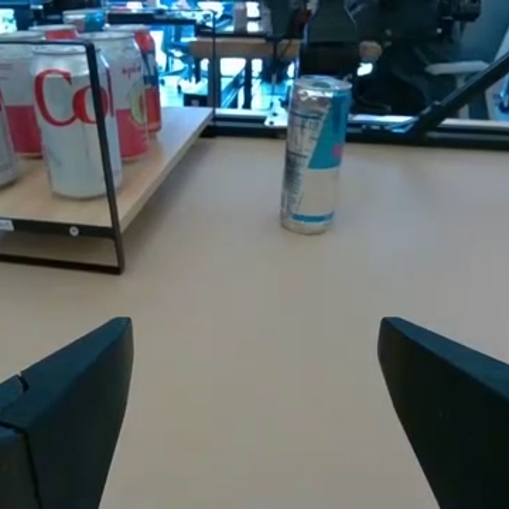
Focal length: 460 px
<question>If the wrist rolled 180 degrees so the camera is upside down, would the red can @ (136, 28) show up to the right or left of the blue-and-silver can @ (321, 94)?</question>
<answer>Right</answer>
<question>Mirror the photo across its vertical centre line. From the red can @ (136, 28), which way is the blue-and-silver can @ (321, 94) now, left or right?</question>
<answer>Left</answer>
